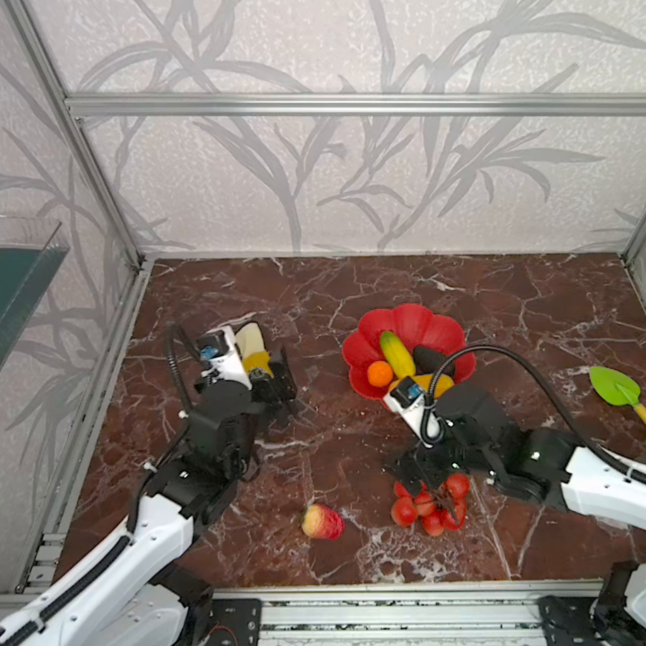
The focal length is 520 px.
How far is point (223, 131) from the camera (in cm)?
102.5
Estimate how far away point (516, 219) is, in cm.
121.7
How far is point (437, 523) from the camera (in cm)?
82.2
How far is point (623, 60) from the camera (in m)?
0.927
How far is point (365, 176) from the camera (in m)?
1.118
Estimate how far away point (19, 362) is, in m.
0.874
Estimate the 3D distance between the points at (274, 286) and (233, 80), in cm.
44.4
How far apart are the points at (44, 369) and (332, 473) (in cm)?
55.0
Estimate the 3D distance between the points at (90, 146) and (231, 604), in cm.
86.4
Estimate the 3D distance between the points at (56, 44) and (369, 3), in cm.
53.6
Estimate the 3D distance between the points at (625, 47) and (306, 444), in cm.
90.1
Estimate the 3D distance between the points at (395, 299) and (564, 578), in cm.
61.1
